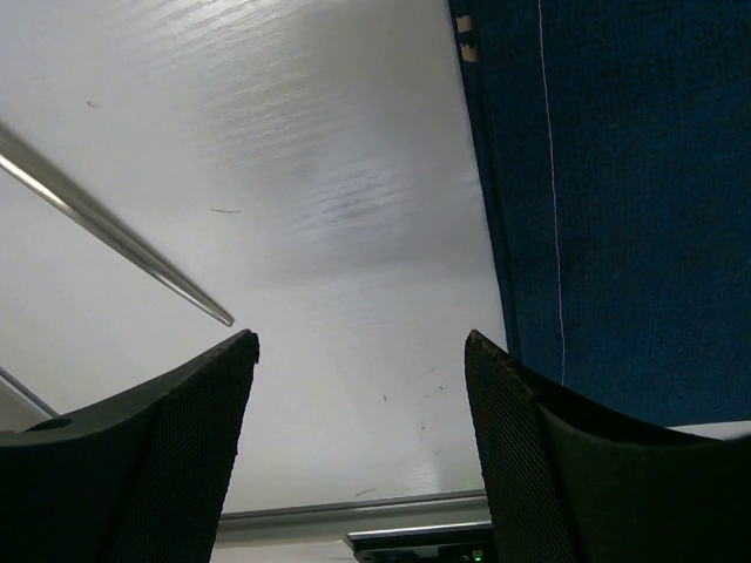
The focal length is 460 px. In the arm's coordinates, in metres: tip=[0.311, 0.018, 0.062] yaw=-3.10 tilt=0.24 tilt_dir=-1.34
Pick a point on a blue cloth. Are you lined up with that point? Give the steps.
Blue cloth: at (648, 106)
Spot straight below the gripper: (367, 249)
Error right in the image ≈ 0.091 m
Error up in the image ≈ 0.061 m
Image right, in the arm's axes = (cos(yaw), sin(yaw)) = (cos(-3.10), sin(-3.10)) = (-0.999, -0.042)
Image up, in the arm's axes = (-sin(yaw), cos(yaw)) = (0.042, -0.999)
Move = error right × image right + error up × image up = 0.091 × (-0.999, -0.042) + 0.061 × (0.042, -0.999) = (-0.088, -0.065) m
Goal = tip + move = (0.311, 0.018) + (-0.088, -0.065) = (0.223, -0.047) m
Length of the move = √((-0.088)² + (-0.065)²) = 0.109 m
Lined up (within 0.02 m)? 0.109 ≥ 0.02, so no
